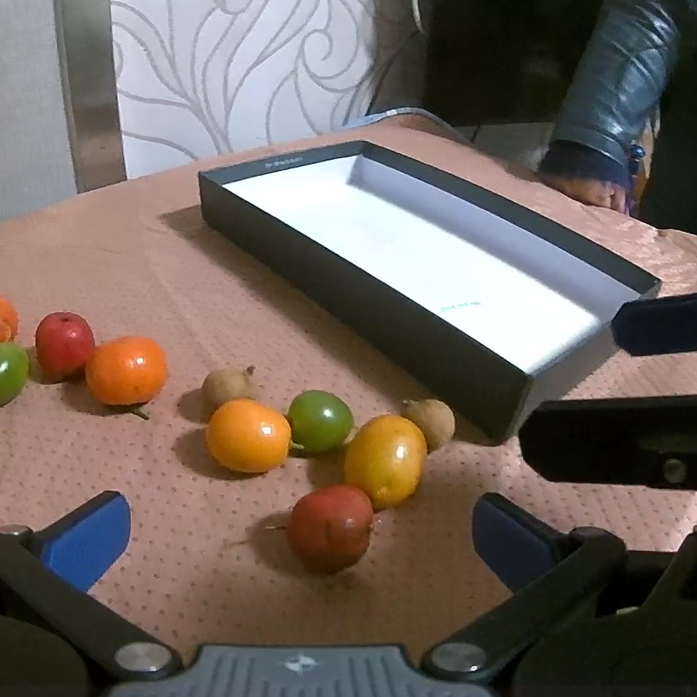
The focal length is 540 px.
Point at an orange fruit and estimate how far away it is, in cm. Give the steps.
Position in the image: (250, 436)
Endpoints: (209, 421), (288, 454)
Size in pixels = √((288 - 209)² + (454 - 421)²) = 86 px
Physical size ≈ 3.4 cm
Depth = focal length × physical size / size in pixels = 540 × 3.4 / 86 = 21.3 cm
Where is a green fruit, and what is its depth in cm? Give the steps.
Position in the image: (321, 419)
Endpoints: (313, 390), (327, 450)
Size in pixels = √((327 - 313)² + (450 - 390)²) = 62 px
Physical size ≈ 2.6 cm
Depth = focal length × physical size / size in pixels = 540 × 2.6 / 62 = 22.6 cm
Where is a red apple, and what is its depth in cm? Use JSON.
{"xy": [66, 342], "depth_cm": 25.4}
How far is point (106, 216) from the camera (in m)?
0.435
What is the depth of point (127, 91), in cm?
55.8
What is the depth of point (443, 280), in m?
0.350
